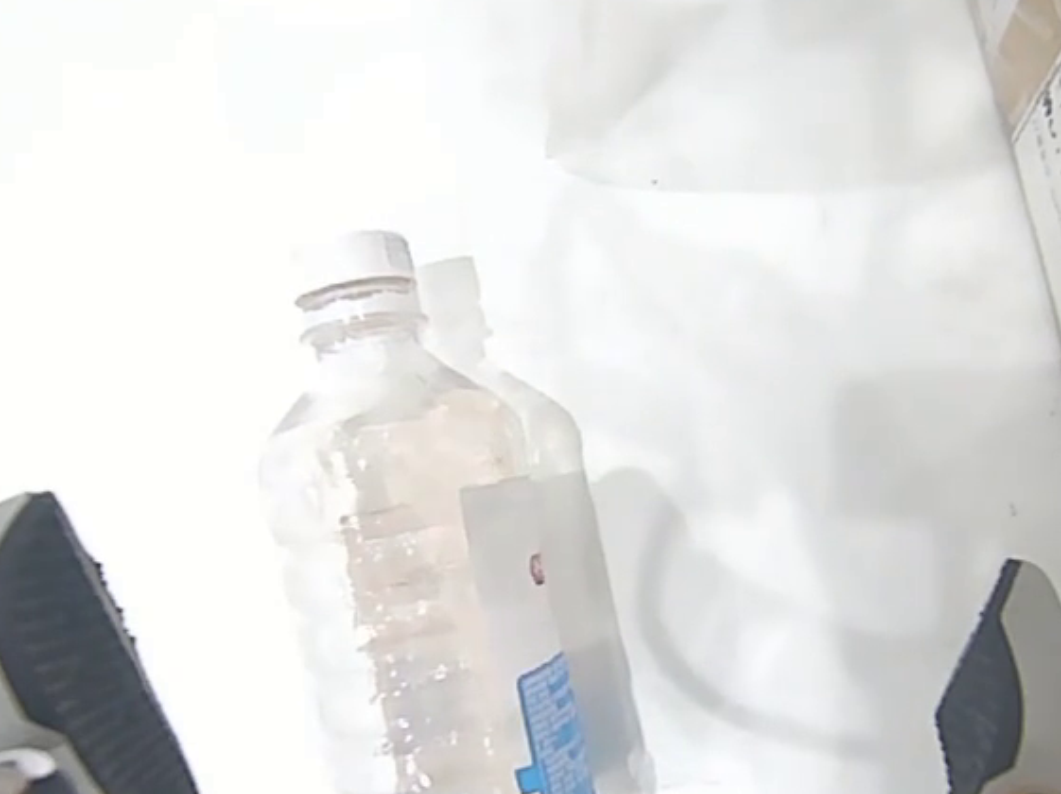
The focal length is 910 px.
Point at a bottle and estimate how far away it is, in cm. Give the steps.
Pixel: (403, 513)
Opposite edges: (301, 637), (546, 584)
Size in the image = √((546 − 301)² + (637 − 584)²) = 251 px
True size ≈ 5.2 cm
Depth = focal length × true size / size in the image = 910 × 5.2 / 251 = 18.9 cm
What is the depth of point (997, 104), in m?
0.216
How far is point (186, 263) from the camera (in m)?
0.280
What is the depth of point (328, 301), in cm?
18.0
